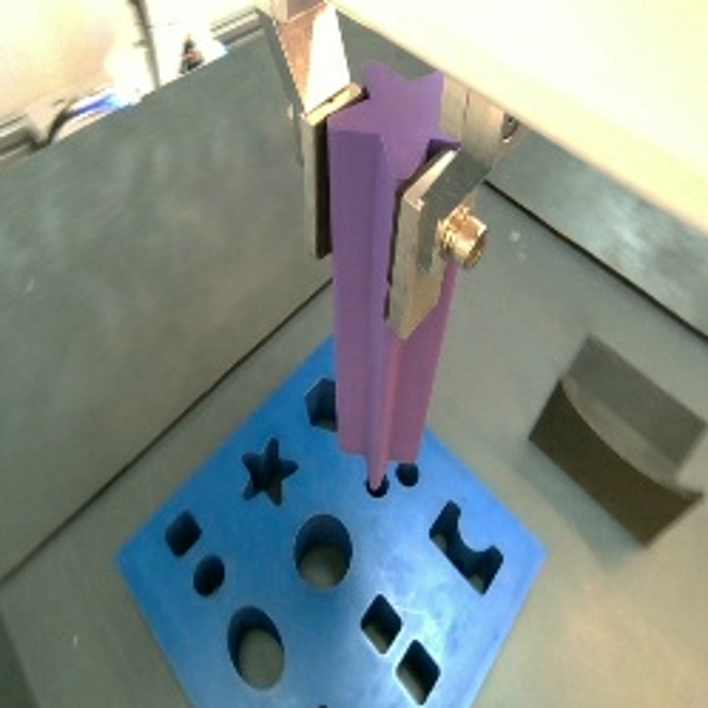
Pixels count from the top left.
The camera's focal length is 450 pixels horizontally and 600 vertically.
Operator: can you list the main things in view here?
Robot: there's a metal gripper, a long purple star-shaped piece, a blue board with cutouts, and a dark brownish block with a curved side.
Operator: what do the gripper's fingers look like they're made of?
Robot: shiny metal
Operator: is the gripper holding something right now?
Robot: yes, it's got a long purple piece between its fingers.
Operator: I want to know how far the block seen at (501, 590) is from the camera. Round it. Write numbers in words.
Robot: thirty-two centimetres
